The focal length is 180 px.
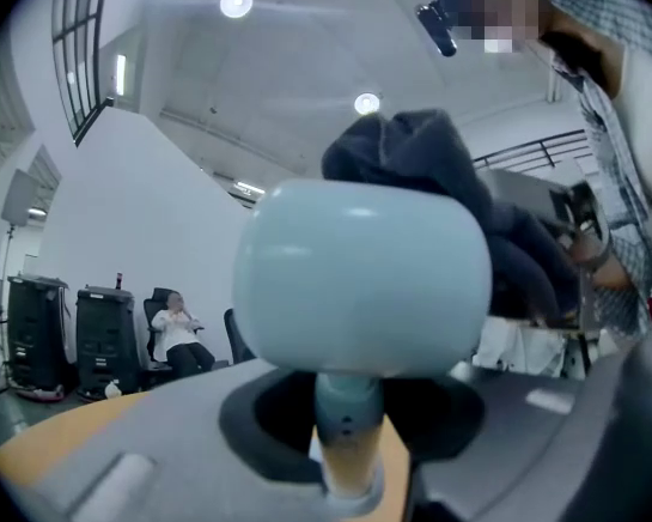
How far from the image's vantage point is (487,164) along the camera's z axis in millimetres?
2174

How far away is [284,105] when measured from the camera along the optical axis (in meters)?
3.25

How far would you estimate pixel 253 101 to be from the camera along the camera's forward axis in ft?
10.15

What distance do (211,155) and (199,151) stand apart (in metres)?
0.37

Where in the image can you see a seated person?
[175, 328]

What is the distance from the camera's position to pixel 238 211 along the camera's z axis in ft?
8.07

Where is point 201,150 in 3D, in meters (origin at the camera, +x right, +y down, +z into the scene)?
(-3.575, -3.106, 4.144)

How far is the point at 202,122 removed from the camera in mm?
3406

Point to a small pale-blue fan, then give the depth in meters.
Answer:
(360, 272), 0.056 meters

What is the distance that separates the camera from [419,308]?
0.05m

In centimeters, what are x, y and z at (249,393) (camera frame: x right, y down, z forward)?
(-3.4, 5.6, 6.5)

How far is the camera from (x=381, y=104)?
2924mm

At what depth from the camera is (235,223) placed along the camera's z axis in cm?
239.9

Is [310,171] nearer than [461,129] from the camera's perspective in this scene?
No

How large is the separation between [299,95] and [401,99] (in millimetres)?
2112

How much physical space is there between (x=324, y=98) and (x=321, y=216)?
4.56m

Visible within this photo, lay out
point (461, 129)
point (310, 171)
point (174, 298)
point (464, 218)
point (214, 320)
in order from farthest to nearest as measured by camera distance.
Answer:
point (310, 171)
point (461, 129)
point (214, 320)
point (174, 298)
point (464, 218)

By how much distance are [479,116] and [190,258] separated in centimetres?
530.3

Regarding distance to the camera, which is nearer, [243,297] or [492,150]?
[243,297]
